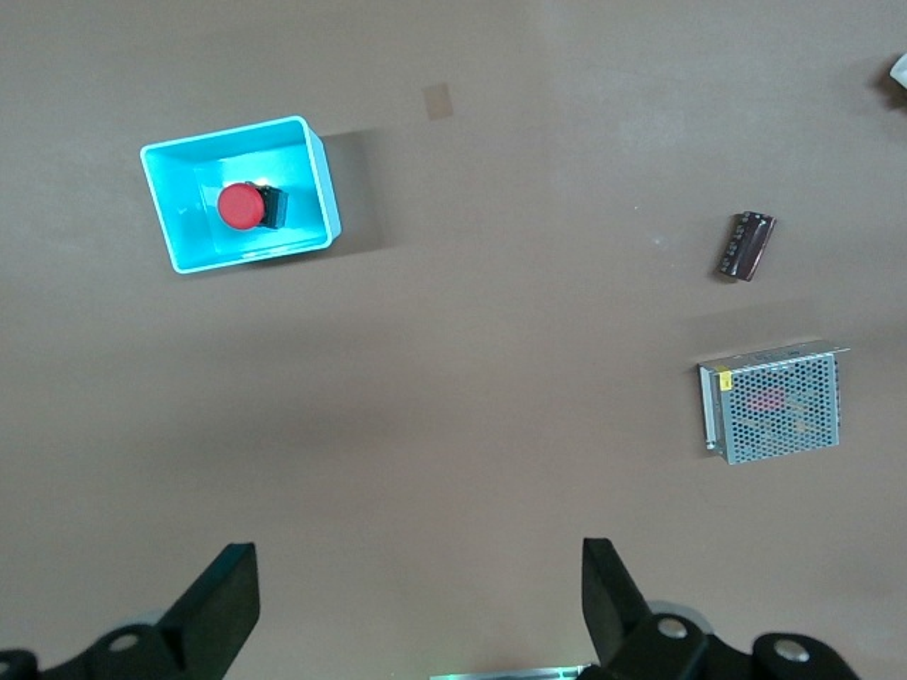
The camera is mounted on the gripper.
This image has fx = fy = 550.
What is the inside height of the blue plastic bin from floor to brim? approximately 0.067 meters
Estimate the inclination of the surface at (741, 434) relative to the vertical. approximately 87°
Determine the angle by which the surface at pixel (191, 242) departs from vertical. approximately 5°
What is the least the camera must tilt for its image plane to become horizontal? approximately 13°
